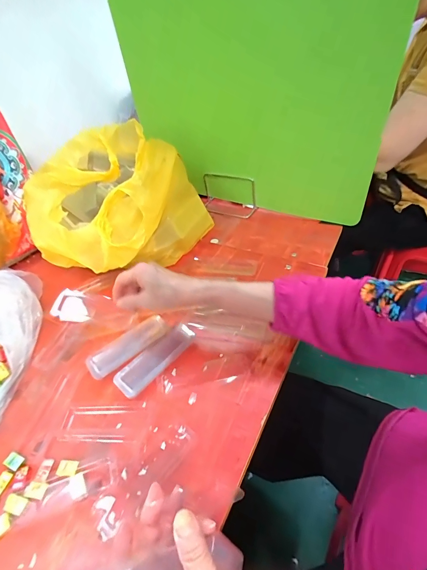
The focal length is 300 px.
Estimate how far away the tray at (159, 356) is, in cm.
48.4
